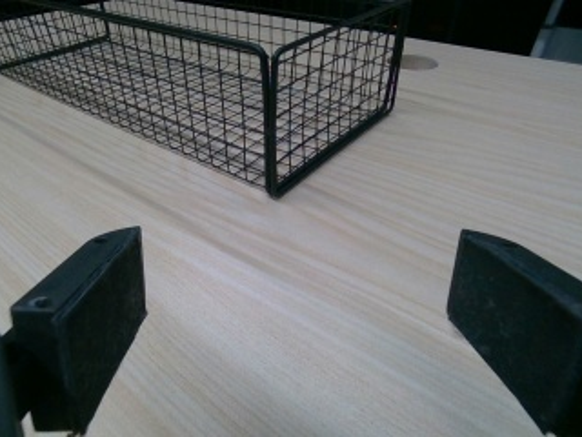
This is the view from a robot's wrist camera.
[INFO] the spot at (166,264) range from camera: 0.176 meters
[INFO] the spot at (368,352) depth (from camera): 0.145 meters
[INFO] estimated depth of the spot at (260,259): 0.181 meters
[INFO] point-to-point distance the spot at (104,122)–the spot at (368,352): 0.254 meters
